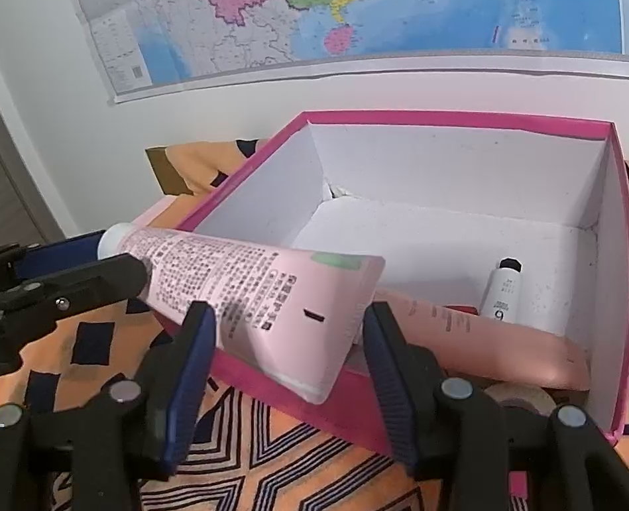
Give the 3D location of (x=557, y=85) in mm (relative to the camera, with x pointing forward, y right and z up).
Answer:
(283, 212, 138)

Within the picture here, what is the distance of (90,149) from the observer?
85.0 cm

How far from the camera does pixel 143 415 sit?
0.244 ft

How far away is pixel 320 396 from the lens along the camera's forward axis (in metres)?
0.121

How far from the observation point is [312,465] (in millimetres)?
235

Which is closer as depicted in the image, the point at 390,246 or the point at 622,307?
the point at 622,307

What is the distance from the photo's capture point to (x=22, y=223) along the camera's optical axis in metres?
1.149

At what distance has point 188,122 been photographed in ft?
1.917

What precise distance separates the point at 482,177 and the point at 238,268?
10.44 inches

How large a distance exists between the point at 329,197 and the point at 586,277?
0.274m

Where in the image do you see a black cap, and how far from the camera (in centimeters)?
(510, 264), 28.2 centimeters

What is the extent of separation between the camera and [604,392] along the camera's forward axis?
5.69 inches

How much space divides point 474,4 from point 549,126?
121 millimetres

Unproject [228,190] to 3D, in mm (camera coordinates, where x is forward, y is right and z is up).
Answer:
(324, -70, 53)

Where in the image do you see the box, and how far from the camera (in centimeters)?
[627, 258], 16.4 centimeters

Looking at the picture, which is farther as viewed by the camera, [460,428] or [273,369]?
[273,369]

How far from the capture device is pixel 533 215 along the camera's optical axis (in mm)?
327

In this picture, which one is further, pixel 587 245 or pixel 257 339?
pixel 587 245

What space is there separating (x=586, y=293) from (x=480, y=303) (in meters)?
0.088
